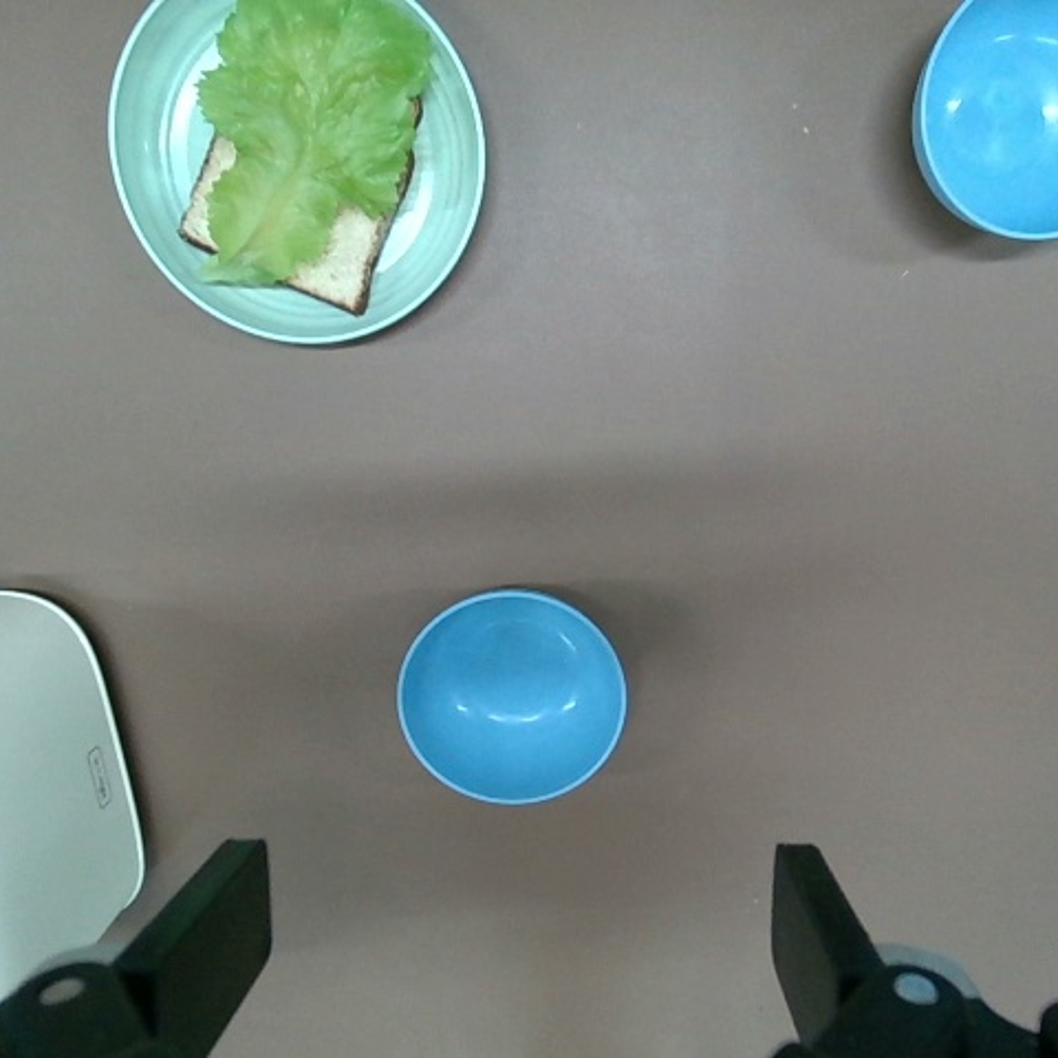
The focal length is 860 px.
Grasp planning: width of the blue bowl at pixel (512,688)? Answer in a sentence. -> The blue bowl at pixel (512,688) is approximately 13.6 centimeters in width.
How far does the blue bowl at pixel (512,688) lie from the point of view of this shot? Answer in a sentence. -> In camera coordinates, the blue bowl at pixel (512,688) has a depth of 55.0 centimeters.
